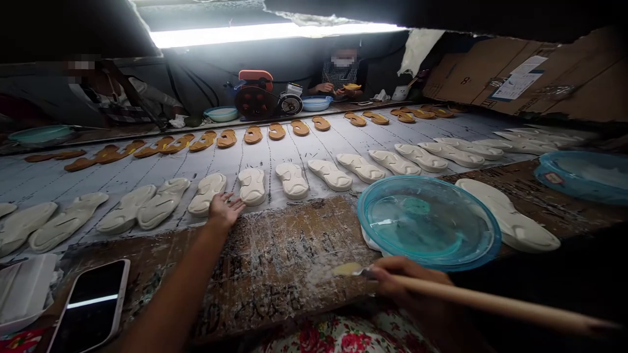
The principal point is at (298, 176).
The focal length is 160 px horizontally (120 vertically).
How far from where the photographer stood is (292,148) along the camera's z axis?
746 millimetres

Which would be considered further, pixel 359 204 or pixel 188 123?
pixel 188 123

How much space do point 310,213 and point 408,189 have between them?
0.26 m

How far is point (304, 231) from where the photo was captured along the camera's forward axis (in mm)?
364

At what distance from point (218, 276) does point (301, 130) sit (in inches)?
33.97

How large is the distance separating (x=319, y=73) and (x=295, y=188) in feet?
4.05

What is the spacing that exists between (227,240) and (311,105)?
112.4cm

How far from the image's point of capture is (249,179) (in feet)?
1.77

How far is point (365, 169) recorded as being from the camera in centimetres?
54.1

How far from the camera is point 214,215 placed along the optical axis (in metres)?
0.32

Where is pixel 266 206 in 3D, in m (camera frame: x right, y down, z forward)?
(-0.097, 0.120, 0.470)

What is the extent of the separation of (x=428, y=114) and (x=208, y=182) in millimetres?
1345

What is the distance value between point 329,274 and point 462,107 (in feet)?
4.84

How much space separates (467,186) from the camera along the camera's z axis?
17.34 inches

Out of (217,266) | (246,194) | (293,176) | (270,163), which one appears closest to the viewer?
(217,266)

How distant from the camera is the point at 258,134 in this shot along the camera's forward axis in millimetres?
875

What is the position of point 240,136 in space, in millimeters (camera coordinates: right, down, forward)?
(-328, -301, 875)

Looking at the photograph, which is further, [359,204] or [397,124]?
[397,124]

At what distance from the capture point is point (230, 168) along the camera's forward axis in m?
0.65

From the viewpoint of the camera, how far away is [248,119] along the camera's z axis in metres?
0.98

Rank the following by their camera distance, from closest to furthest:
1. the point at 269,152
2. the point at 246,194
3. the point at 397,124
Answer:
the point at 246,194 < the point at 269,152 < the point at 397,124

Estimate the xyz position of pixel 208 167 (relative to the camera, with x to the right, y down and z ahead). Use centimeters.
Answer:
(-38.3, -4.9, 66.0)

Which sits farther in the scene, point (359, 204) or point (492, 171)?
point (492, 171)
